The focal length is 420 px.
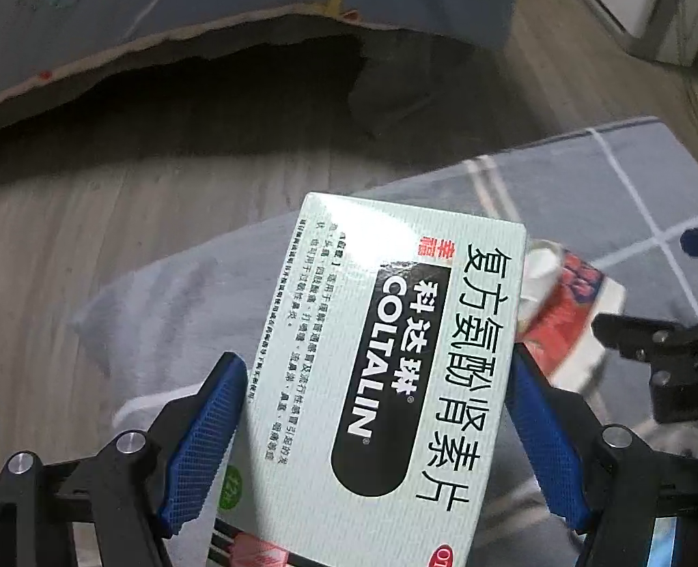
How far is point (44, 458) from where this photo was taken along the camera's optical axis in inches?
16.88

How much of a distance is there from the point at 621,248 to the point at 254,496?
287mm

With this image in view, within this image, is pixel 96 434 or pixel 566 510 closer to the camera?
pixel 566 510

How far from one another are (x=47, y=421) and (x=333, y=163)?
0.569 m

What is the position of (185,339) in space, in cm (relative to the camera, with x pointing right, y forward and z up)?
(-10.4, 25.3, -3.7)

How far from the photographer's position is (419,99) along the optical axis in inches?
24.65

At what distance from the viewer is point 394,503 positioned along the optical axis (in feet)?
0.300

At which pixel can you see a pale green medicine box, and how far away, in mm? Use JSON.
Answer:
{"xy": [376, 412], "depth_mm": 102}

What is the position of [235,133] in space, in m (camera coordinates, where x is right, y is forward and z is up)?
(-0.192, 0.648, 0.245)

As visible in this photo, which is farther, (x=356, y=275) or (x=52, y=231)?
(x=52, y=231)

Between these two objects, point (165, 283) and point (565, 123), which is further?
point (565, 123)

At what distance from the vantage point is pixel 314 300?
11.7 cm

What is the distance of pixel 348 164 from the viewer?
23.69 inches

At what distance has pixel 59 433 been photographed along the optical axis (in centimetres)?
44.5

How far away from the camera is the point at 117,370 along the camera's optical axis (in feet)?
0.806

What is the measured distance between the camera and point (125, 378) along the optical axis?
242mm

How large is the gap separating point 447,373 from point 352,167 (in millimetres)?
532

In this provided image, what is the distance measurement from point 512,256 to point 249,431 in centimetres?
8.6
